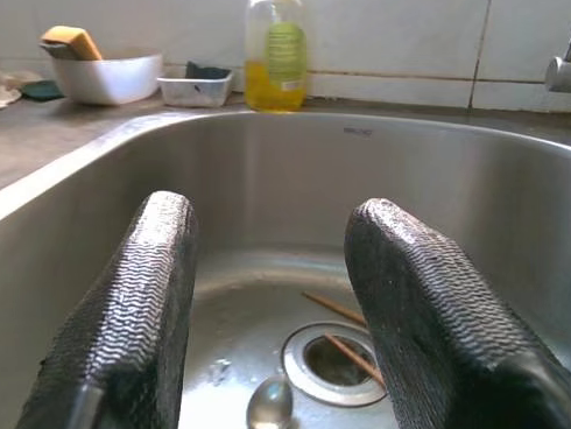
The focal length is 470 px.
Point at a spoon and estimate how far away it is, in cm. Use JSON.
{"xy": [269, 407], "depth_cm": 37.0}
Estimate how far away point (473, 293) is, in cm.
6.5
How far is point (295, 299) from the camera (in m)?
0.524
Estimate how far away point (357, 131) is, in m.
0.508
